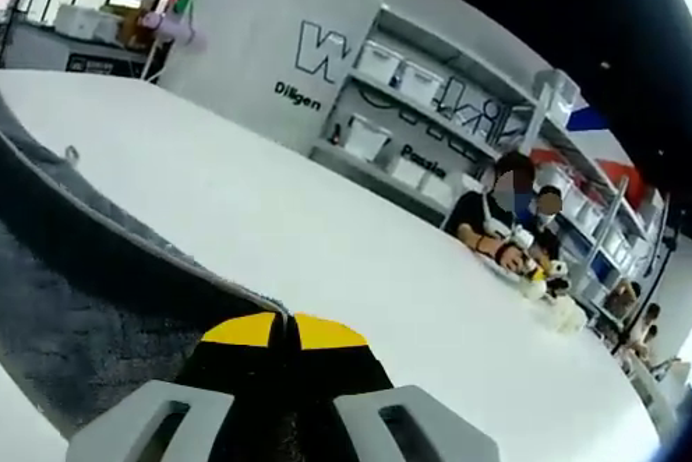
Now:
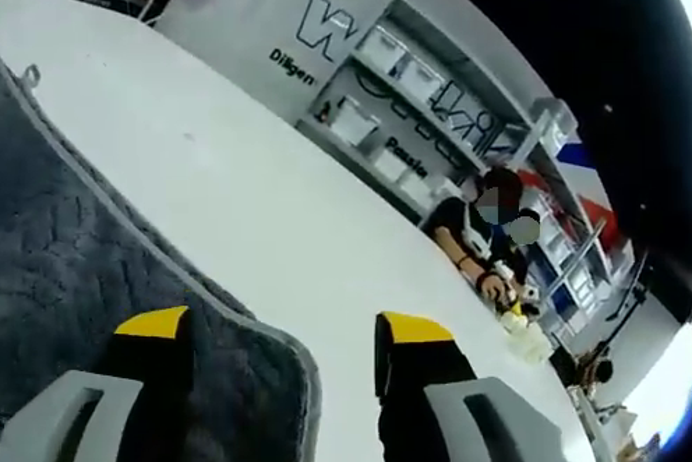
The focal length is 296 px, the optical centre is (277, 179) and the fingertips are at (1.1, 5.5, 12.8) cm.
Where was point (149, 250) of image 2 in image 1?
[206, 279]
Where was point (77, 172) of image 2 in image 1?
[127, 229]
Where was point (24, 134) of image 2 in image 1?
[77, 210]
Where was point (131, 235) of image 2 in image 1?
[186, 269]
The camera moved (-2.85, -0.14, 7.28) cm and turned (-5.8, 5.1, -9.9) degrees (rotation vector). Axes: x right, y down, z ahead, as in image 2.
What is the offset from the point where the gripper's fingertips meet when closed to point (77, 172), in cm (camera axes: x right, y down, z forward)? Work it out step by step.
Same point in image 1: (127, 229)
Lens distortion: too large to triangulate
Estimated depth: about 17.6 cm
Right of the camera: about -14.2 cm
Down from the camera: about -0.5 cm
Offset = (right, down, depth) - fingertips = (-14.2, -0.5, 17.6) - (1.1, 5.5, 12.8) = (-15.3, -6.0, 4.8) cm
Between the fingers? no
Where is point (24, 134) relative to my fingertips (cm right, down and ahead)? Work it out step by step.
Same point in image 1: (77, 210)
Lens distortion: too large to triangulate
Estimated depth: about 16.0 cm
Right of the camera: about -19.1 cm
Down from the camera: about -3.4 cm
Offset = (right, down, depth) - fingertips = (-19.1, -3.4, 16.0) - (1.1, 5.5, 12.8) = (-20.2, -8.9, 3.2) cm
Between the fingers? no
